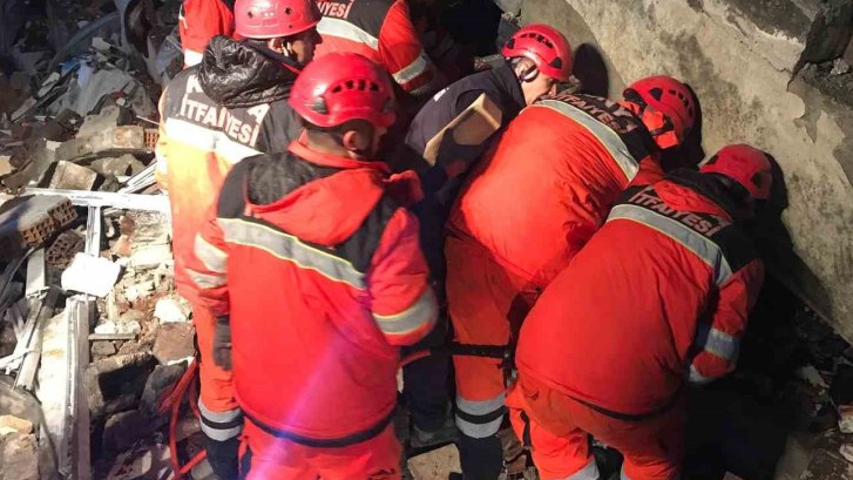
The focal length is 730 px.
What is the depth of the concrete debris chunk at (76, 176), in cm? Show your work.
Edge pixels: (51, 174), (98, 176)
Real size ≈ 34.1 cm
Size in pixels = sqrt((98 - 51)^2 + (176 - 174)^2) = 47 px
Distance = focal length * real size / size in pixels = 730 * 34.1 / 47 = 529.6 cm
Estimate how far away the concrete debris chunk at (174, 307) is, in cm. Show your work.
Edge pixels: (153, 309), (190, 309)
Real size ≈ 22.4 cm
Size in pixels = 190 - 153 = 37 px
Distance = focal length * real size / size in pixels = 730 * 22.4 / 37 = 441.9 cm
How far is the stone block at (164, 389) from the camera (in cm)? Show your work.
Edge pixels: (178, 362), (152, 414)
Real size ≈ 32.2 cm
Size in pixels = sqrt((178 - 152)^2 + (414 - 362)^2) = 58 px
Distance = focal length * real size / size in pixels = 730 * 32.2 / 58 = 405.3 cm
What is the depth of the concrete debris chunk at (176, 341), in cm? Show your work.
Edge pixels: (151, 347), (194, 346)
Real size ≈ 24.8 cm
Size in pixels = sqrt((194 - 151)^2 + (347 - 346)^2) = 43 px
Distance = focal length * real size / size in pixels = 730 * 24.8 / 43 = 421.0 cm
